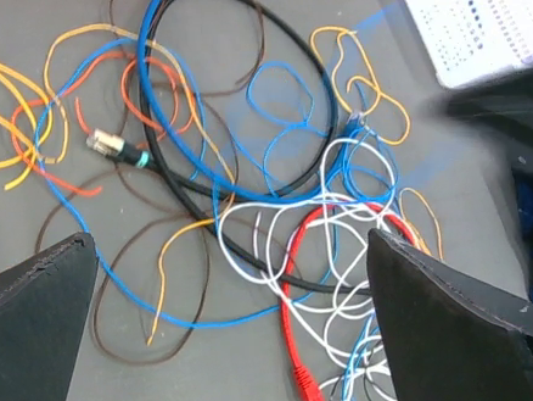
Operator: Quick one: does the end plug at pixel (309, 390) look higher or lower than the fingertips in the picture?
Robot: lower
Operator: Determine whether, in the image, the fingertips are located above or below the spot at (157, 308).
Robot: above
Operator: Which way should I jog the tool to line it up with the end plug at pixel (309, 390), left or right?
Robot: right
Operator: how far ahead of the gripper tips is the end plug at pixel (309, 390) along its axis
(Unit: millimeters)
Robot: 23 mm
